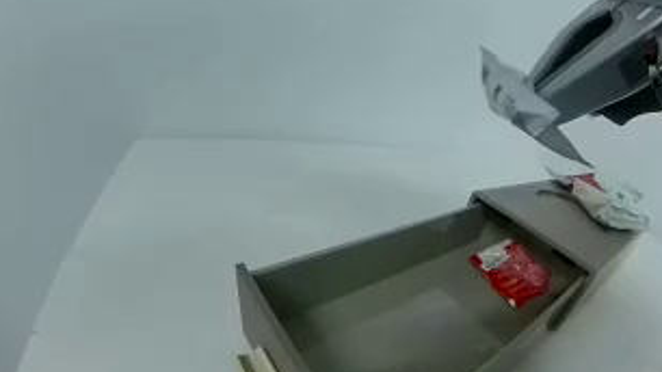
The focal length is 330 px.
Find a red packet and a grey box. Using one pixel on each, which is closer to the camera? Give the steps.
Red packet: pixel (509, 269), depth ≈ 26.1 cm
Grey box: pixel (360, 262), depth ≈ 21.5 cm
Compare the depths: 21.5 < 26.1
Closer: grey box
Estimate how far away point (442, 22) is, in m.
0.466
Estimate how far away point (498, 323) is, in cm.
22.7
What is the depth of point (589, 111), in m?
0.173
